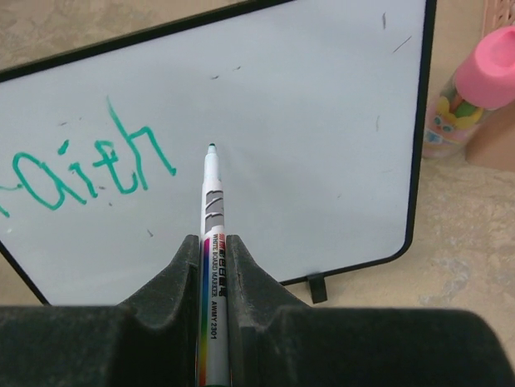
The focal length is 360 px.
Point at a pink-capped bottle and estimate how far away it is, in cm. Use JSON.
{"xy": [502, 66], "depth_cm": 21.9}
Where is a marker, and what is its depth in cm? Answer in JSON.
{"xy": [212, 345], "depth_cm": 9.9}
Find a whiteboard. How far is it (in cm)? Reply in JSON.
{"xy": [282, 82], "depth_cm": 19.6}
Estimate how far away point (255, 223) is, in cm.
25.3
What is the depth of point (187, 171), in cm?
22.4
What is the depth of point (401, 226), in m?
0.266
